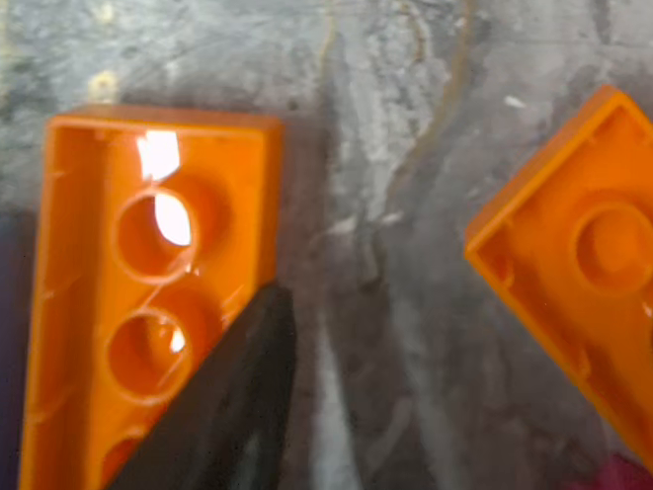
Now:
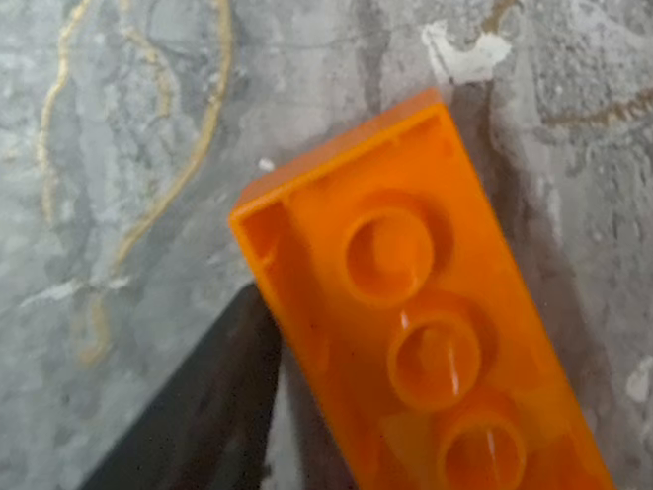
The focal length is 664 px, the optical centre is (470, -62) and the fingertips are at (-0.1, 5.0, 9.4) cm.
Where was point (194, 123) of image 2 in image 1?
[445, 66]
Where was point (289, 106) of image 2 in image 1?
[528, 44]
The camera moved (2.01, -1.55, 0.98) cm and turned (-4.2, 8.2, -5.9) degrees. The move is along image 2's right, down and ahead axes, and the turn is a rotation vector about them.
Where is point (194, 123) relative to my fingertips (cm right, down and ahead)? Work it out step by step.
Match in image 1: (445, 66)
Lens distortion: small
Corrected for the turn = (445, 66) rotated by (4.2, -8.2, 5.9) degrees = (339, 10)
Disparity in x = 339 - 194 = 145 px
Pixels from centre = 339 - 470 = -131 px
Depth = (focal length * move right - pixels from centre * move ahead) / disparity = (664 * 2.01 - (-131) * 0.98) / 145 = (1334.64 - (-128.38)) / 145 = 1463.02 / 145 = 10.1 cm
Right of the camera ≈ -4.2 cm
Down from the camera ≈ 2.6 cm
Offset = (right, down, depth) - fingertips = (-4.2, 2.6, 10.1) - (-0.1, 5.0, 9.4) = (-4.1, -2.4, 0.7) cm
Is that point where the fingertips would close? no
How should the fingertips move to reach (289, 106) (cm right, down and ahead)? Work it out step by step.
Match in image 1: (528, 44)
Lens distortion: small
Corrected for the turn = (528, 44) rotated by (4.2, -8.2, 5.9) degrees = (424, -5)
Disparity in x = 424 - 289 = 135 px
Pixels from centre = 424 - 470 = -46 px
Depth = (focal length * move right - pixels from centre * move ahead) / disparity = (664 * 2.01 - (-46) * 0.98) / 135 = (1334.64 - (-45.08)) / 135 = 1379.72 / 135 = 10.2 cm
Right of the camera ≈ -2.8 cm
Down from the camera ≈ 2.4 cm
Offset = (right, down, depth) - fingertips = (-2.8, 2.4, 10.2) - (-0.1, 5.0, 9.4) = (-2.7, -2.6, 0.8) cm
Is that point where the fingertips would close? no
